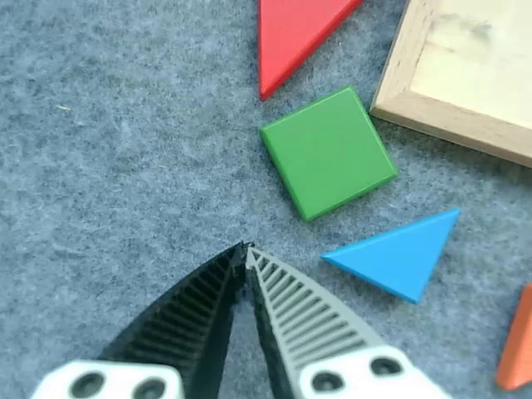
Tell me how far into the scene the blue triangle at (397, 259) sits, measured from the camera. 12.3 centimeters
Width of the green square please. 3.5 centimeters
Let me know the depth of the red triangle at (294, 27). 12.8 centimeters
